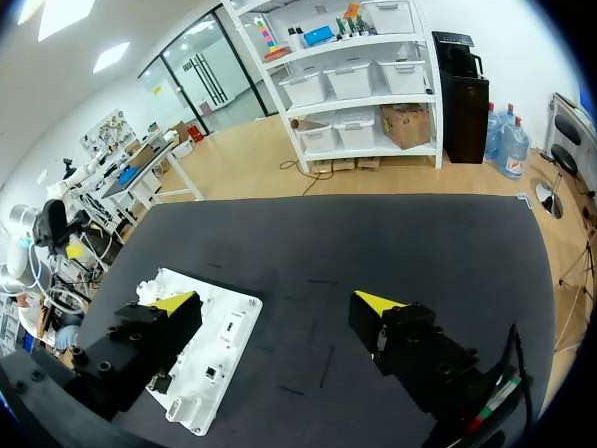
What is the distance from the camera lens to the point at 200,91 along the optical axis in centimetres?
281.4

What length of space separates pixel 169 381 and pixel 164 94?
4.383 metres

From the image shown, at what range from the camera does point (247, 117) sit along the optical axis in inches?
123.32

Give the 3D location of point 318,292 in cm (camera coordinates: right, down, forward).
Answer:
(2.9, 9.5, 28.4)

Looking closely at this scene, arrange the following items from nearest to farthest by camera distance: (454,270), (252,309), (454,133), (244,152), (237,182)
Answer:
(454,270) → (252,309) → (454,133) → (237,182) → (244,152)

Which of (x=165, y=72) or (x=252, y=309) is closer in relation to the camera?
(x=252, y=309)

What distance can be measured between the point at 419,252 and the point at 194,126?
398.0 cm

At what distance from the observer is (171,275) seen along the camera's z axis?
1.309ft

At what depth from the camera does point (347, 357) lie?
0.712ft

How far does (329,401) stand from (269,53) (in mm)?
1610

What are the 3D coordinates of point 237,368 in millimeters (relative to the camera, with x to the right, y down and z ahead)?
(-83, 206, 241)

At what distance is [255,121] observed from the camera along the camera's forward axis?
10.237ft

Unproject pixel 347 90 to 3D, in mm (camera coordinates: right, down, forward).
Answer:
(324, -845, 1128)

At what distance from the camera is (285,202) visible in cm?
43.9

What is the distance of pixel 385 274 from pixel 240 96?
3.499 meters

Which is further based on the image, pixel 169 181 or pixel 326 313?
pixel 169 181

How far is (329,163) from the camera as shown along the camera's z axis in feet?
5.482

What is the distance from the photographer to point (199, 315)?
0.317 ft

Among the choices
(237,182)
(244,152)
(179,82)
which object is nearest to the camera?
(237,182)

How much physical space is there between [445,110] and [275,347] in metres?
1.641

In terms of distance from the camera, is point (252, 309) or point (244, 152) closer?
point (252, 309)

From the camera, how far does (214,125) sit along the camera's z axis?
331.9 cm

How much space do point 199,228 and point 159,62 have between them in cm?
403.3
